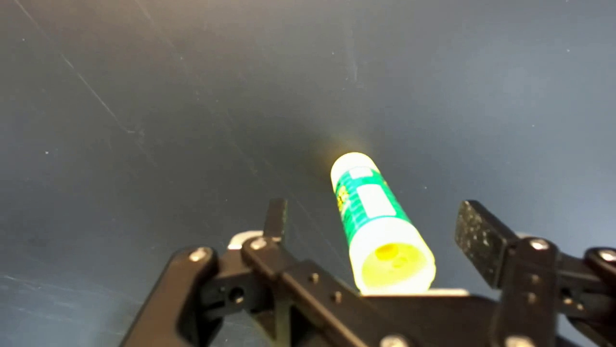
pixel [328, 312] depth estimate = 8.0 cm
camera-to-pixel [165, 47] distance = 21.0 cm
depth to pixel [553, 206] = 24.9 cm
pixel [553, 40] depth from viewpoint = 21.1 cm
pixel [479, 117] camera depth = 22.7 cm
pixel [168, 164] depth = 23.5 cm
